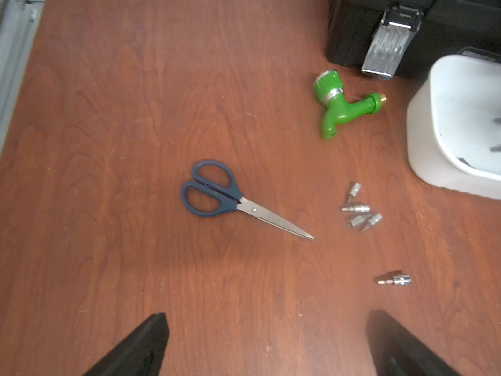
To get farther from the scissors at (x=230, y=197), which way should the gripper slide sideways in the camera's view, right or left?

Right.

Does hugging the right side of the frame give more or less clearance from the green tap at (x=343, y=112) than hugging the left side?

Less.

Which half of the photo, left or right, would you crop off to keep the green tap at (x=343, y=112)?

Left.

